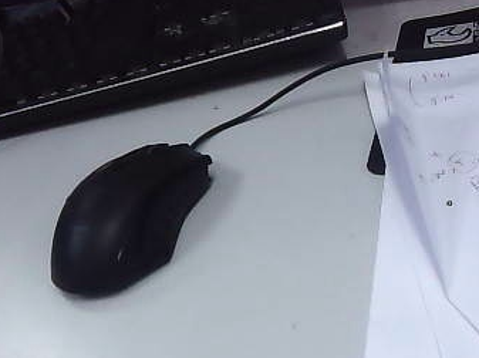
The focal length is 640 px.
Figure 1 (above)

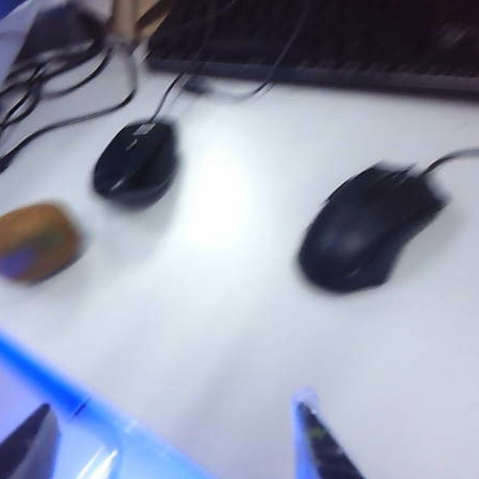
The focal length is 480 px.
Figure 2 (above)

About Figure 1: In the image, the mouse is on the left.
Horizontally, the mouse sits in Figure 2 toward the right.
